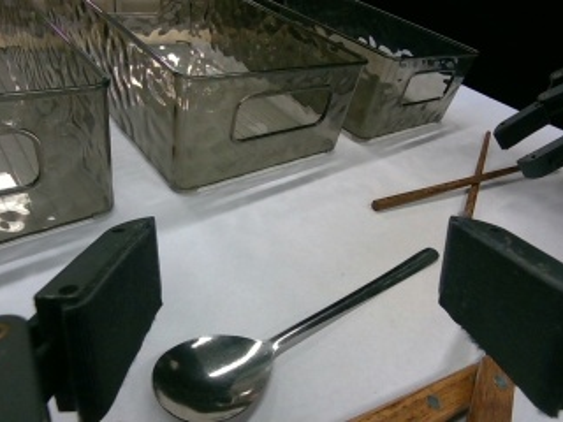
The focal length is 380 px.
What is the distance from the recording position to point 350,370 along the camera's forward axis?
0.171 meters

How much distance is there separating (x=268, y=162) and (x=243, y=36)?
0.182 meters

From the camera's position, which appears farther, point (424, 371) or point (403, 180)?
point (403, 180)

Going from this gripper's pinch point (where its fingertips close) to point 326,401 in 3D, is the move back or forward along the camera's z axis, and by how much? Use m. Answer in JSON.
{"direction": "forward", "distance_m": 0.044}

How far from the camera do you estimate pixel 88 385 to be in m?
0.065

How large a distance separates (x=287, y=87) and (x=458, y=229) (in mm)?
172

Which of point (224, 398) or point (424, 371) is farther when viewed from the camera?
point (424, 371)

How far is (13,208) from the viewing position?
0.171 metres

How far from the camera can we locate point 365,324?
0.632ft

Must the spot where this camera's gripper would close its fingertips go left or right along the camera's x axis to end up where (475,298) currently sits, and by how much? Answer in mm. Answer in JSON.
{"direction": "right", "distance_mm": 37}

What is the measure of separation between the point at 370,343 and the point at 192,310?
3.39 inches

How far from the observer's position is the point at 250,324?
178 millimetres

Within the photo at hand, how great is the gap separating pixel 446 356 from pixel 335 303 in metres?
0.059

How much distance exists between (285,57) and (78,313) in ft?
1.057

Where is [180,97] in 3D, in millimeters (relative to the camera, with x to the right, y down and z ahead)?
(-53, -60, 199)

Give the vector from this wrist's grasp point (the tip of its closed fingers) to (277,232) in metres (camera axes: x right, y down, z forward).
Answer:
(-0.009, 0.006, 0.117)

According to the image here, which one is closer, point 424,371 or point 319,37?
point 424,371

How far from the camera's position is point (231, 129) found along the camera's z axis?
9.02 inches

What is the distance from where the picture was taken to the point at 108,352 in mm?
69

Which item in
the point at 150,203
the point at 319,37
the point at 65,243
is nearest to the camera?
the point at 65,243

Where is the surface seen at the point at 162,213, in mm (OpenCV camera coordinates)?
(-70, 2, 223)

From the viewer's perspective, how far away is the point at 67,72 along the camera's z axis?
0.209 m

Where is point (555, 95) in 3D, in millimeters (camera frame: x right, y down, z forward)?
(220, -93, 311)

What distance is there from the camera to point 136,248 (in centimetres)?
8.2

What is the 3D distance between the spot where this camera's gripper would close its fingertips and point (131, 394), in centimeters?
9.3

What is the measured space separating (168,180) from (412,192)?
0.582 feet

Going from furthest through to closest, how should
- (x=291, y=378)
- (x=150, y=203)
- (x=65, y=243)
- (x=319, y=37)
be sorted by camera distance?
(x=319, y=37) > (x=150, y=203) > (x=65, y=243) > (x=291, y=378)
